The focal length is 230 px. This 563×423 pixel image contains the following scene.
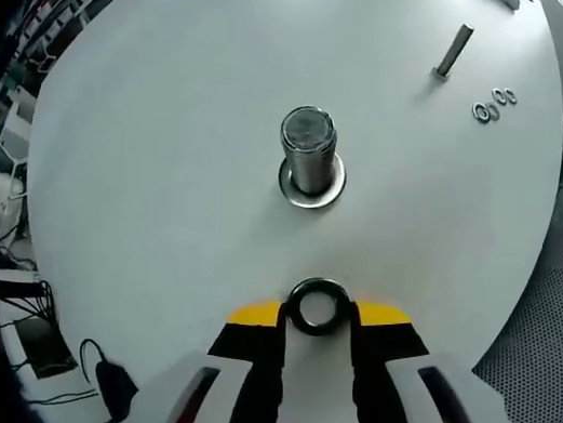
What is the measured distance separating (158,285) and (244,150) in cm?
11.3

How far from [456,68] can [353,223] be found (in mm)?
183

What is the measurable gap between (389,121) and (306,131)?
0.321 feet

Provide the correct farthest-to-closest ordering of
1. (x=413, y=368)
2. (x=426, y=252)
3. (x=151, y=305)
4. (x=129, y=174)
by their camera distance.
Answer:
(x=129, y=174), (x=151, y=305), (x=426, y=252), (x=413, y=368)

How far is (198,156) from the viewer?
0.152m

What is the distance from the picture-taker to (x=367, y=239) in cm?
12.6

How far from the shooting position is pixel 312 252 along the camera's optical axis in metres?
0.130

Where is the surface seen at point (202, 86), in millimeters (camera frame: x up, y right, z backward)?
(103, -70, -163)

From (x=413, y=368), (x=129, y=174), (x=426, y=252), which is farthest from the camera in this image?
(x=129, y=174)

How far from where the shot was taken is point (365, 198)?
130 mm

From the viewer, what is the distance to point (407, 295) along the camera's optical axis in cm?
11.7

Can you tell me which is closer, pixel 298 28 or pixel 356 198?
pixel 356 198

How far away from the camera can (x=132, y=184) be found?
0.520 ft

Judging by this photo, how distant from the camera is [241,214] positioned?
140 mm

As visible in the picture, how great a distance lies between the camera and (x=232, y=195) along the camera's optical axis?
14.3cm

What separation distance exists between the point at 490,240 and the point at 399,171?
8.9 centimetres

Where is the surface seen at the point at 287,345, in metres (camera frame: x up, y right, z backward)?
(-0.082, 0.001, -0.123)

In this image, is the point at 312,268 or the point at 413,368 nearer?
the point at 413,368

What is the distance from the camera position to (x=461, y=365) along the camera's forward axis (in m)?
0.099

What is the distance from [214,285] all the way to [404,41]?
25.6cm

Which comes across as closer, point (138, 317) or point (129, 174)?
point (138, 317)

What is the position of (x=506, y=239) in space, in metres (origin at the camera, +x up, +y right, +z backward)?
(-0.024, 0.166, -0.108)

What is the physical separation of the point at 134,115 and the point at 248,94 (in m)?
0.120
